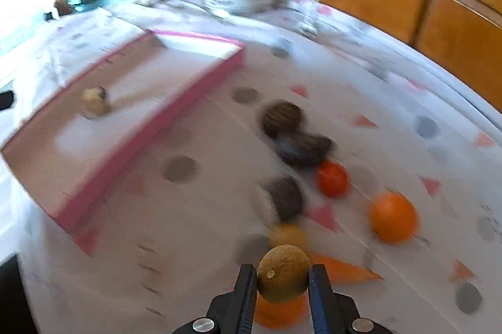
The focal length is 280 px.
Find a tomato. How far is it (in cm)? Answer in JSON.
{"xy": [331, 177], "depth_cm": 22.5}
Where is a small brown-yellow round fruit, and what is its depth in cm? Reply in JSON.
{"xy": [283, 269], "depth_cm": 12.2}
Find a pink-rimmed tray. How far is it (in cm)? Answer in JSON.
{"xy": [65, 159], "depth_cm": 23.2}
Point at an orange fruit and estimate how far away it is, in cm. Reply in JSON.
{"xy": [394, 218], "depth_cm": 20.0}
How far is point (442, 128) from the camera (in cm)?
29.2
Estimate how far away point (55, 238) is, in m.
0.18
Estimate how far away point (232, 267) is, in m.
0.20
